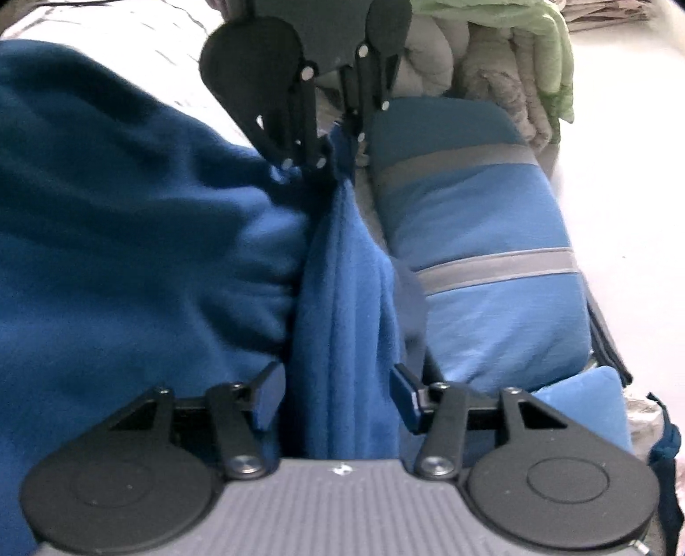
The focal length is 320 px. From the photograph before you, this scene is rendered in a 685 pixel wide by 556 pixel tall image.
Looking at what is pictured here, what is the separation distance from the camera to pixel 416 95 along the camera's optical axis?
566mm

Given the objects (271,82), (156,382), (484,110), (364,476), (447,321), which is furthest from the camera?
(484,110)

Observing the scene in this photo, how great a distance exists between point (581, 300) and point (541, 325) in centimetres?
11.1

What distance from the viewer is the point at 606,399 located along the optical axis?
35.5cm

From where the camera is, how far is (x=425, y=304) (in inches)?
13.34

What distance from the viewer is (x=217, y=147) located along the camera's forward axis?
15.3 cm

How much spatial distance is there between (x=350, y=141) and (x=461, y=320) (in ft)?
1.076

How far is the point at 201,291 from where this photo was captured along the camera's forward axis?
133 mm

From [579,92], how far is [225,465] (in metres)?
1.391

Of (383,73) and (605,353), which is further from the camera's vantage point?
(605,353)

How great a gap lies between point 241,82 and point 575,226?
946 mm

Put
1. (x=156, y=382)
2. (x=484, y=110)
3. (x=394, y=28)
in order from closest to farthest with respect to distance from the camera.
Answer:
(x=156, y=382) < (x=394, y=28) < (x=484, y=110)

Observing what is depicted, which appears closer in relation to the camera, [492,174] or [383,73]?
[383,73]

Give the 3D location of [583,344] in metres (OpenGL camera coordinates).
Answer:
(0.396, -0.106, -0.419)

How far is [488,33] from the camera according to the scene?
0.512 meters

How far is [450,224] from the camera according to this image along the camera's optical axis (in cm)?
49.1

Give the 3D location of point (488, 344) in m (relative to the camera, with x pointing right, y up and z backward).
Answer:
(0.203, -0.092, -0.415)

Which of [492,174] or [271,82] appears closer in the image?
[271,82]

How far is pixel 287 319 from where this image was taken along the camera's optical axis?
0.183m

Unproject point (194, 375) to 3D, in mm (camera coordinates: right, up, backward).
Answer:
(-59, -38, -115)

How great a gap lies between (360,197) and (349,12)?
15.73 inches

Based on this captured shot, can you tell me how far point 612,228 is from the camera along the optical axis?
675mm

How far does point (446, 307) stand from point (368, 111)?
0.336 metres
